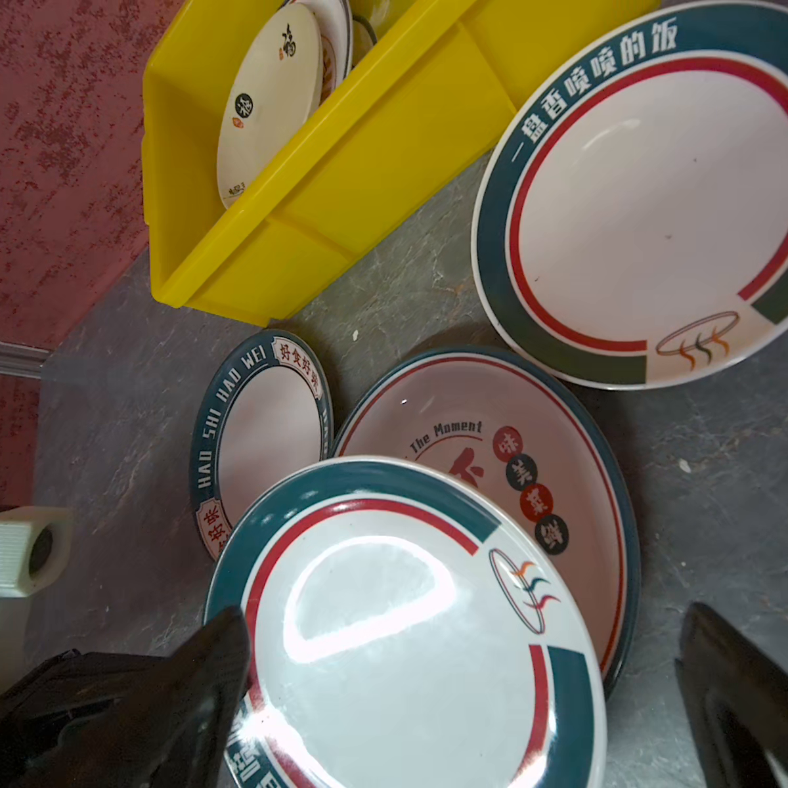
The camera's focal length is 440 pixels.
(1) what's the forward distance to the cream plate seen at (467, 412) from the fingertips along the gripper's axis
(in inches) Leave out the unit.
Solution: 6.2
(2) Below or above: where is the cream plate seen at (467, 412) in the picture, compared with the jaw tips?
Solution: above
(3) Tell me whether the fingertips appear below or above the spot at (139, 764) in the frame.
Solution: above
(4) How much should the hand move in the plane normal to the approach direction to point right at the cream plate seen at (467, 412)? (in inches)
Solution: right: 0.2, down: 1.5
